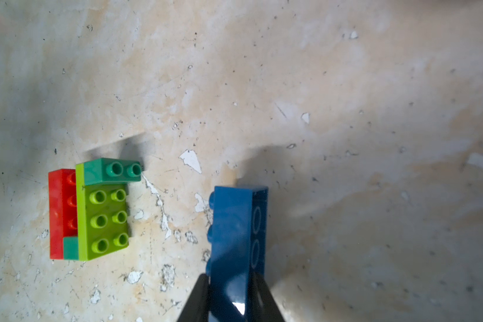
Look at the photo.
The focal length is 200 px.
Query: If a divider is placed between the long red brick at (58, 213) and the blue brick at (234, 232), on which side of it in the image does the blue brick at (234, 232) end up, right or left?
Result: Right
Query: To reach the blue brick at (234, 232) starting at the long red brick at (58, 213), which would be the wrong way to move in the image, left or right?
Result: Left
